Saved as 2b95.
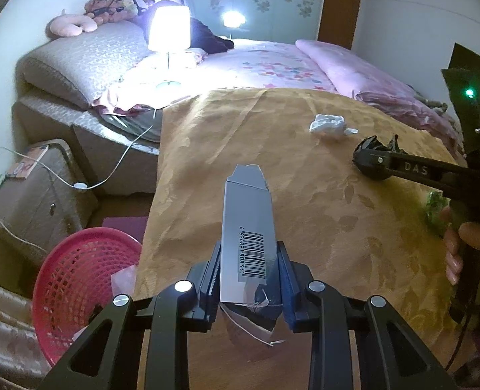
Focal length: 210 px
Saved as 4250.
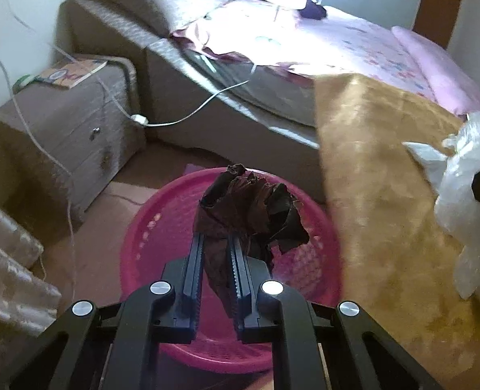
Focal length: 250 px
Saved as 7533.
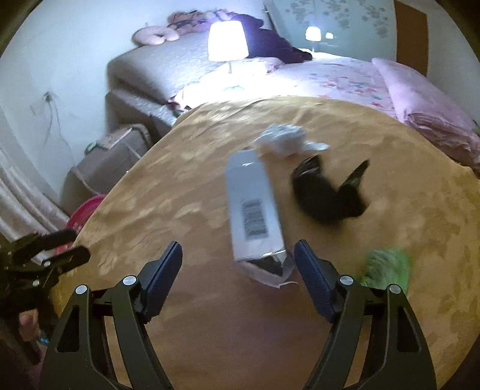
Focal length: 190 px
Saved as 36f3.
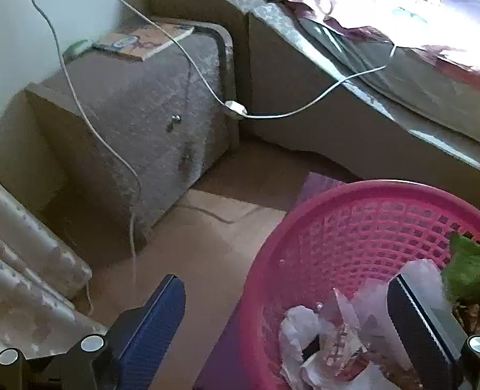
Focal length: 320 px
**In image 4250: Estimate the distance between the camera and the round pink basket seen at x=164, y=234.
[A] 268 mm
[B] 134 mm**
[A]

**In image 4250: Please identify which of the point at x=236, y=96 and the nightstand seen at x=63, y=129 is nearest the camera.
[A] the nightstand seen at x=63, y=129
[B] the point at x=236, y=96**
[A]

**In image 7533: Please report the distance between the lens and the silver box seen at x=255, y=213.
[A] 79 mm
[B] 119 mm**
[B]

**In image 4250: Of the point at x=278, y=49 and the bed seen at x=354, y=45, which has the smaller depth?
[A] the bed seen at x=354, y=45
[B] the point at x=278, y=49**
[B]

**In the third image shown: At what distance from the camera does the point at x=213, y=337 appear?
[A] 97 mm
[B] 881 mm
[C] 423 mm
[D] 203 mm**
[A]

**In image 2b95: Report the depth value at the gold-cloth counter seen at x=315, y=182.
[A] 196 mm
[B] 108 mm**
[A]

